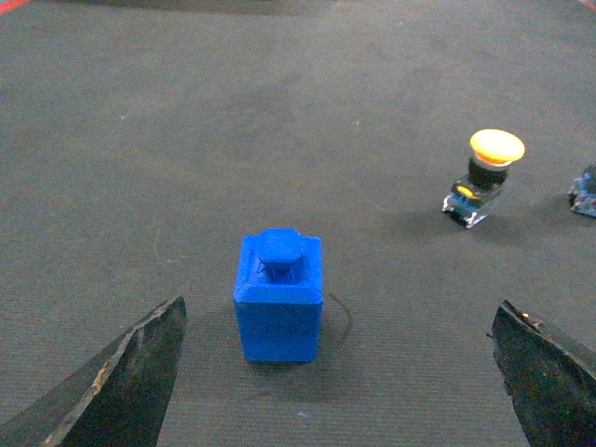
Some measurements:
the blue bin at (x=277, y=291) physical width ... 1.7 inches
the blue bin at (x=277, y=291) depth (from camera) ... 7.3 inches
